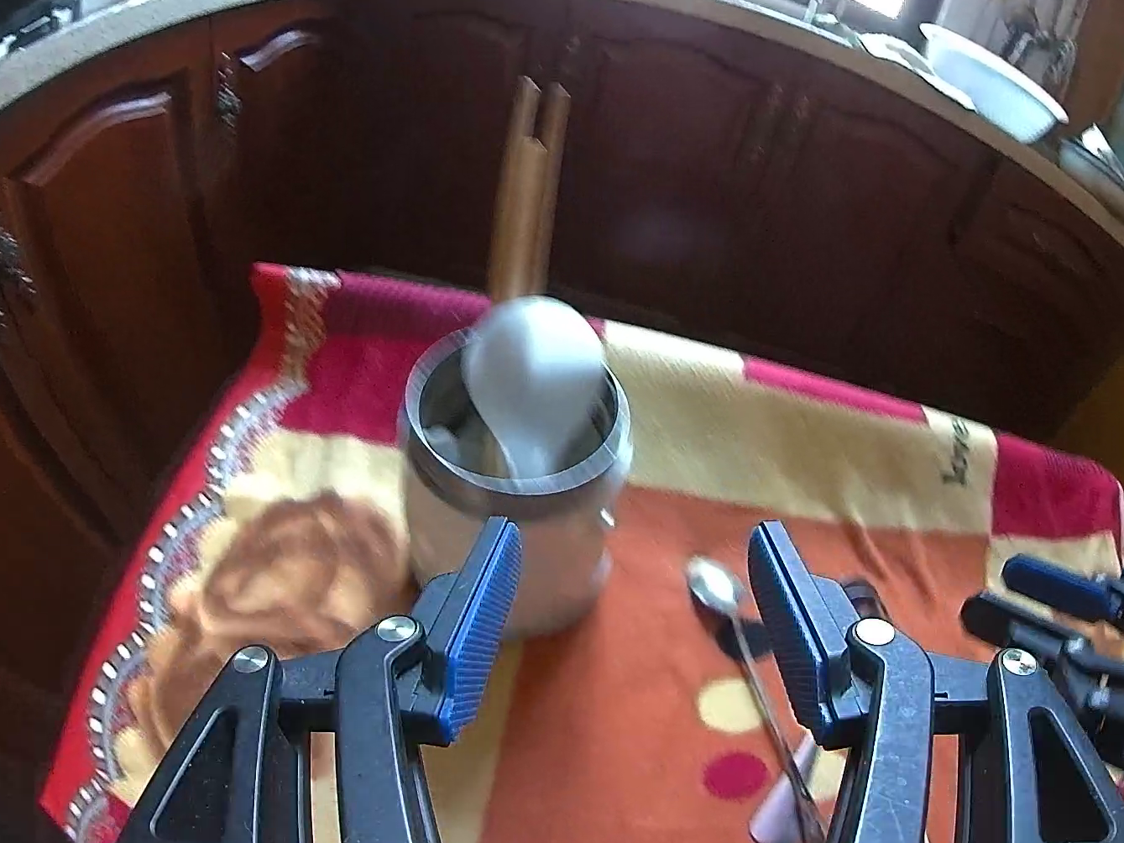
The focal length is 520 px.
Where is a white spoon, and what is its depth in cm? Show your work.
Position in the image: (530, 373)
Endpoints: (501, 303), (571, 443)
Apparent span = √((571 - 501)² + (443 - 303)²) = 157 px
Physical span ≈ 6.0 cm
Depth = focal length · physical span / apparent span = 520 · 6.0 / 157 = 19.9 cm
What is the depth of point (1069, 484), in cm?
37.2
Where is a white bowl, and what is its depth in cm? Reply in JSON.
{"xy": [990, 80], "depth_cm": 67.0}
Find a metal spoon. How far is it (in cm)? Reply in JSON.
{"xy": [713, 591], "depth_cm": 28.7}
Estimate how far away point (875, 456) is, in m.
0.348
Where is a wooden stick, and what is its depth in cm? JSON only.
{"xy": [525, 196], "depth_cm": 19.1}
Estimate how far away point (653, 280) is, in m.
1.063
